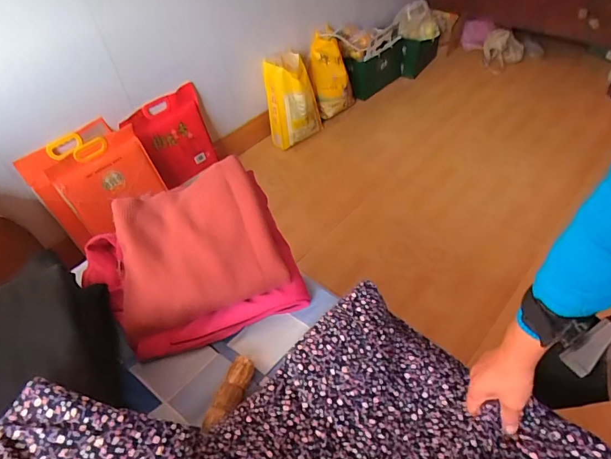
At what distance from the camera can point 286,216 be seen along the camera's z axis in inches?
64.18

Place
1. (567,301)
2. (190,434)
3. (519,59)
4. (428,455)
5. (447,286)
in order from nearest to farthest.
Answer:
(567,301)
(190,434)
(428,455)
(447,286)
(519,59)

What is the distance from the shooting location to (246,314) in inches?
26.35

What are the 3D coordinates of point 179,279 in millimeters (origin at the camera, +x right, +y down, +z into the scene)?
(-199, 79, 644)

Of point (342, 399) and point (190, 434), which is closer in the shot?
point (190, 434)

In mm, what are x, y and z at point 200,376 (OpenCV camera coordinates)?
(-169, 235, 654)

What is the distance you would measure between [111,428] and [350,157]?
1405mm

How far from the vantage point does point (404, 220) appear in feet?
4.72

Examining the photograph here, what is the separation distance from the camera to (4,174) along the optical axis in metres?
1.13

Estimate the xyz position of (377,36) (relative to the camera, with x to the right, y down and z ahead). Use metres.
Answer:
(0.308, -0.829, 1.753)

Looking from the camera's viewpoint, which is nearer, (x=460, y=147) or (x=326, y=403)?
(x=326, y=403)

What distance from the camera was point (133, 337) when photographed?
0.65 meters

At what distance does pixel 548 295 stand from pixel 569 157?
1.49 m

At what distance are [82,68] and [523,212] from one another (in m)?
1.55

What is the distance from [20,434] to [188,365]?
0.26m

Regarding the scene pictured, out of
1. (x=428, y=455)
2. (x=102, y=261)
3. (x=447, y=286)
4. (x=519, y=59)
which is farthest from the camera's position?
(x=519, y=59)

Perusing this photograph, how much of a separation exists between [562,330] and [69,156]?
1.25 metres

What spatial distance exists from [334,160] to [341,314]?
1137 millimetres

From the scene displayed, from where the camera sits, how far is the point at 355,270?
137.5 cm

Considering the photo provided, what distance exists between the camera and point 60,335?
53.6 centimetres

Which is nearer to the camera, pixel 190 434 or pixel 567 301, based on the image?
pixel 567 301

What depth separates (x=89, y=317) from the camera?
641 mm

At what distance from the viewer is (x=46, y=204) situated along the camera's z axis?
4.038 ft
